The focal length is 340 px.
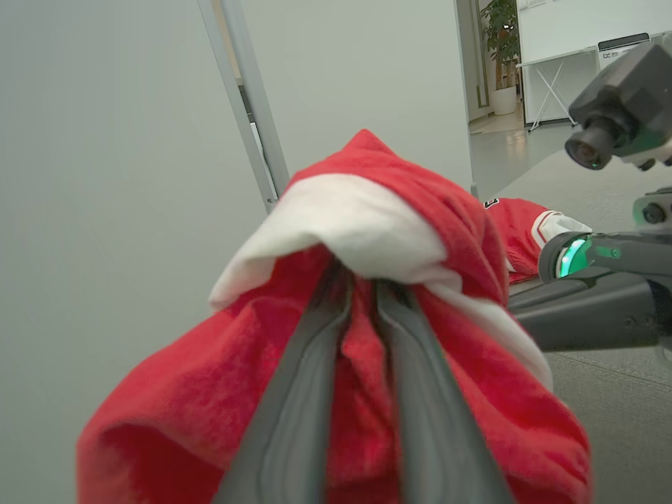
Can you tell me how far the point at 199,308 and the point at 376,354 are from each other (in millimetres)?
659

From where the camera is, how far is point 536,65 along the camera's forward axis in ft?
10.214

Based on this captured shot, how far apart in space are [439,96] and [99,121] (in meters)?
1.048

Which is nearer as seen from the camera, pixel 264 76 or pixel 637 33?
pixel 264 76

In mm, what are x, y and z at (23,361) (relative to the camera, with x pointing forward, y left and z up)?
(491, 447, -157)

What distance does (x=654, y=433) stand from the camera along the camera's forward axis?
31.4 centimetres

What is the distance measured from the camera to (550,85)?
10.181 ft

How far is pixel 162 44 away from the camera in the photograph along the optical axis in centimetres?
57.5

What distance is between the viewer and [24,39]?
0.450 m

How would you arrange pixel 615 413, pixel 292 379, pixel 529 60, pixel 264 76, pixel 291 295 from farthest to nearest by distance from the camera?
pixel 529 60
pixel 264 76
pixel 615 413
pixel 291 295
pixel 292 379

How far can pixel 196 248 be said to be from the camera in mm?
656

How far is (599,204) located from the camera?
1.992 feet

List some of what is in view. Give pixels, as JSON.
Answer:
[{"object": "folds", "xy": [358, 280]}]

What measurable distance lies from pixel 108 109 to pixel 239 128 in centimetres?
22.8

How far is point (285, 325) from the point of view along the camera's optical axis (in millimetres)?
92

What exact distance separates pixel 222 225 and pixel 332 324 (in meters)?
0.656

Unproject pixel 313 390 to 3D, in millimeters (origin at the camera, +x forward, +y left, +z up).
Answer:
(62, 4, -25)
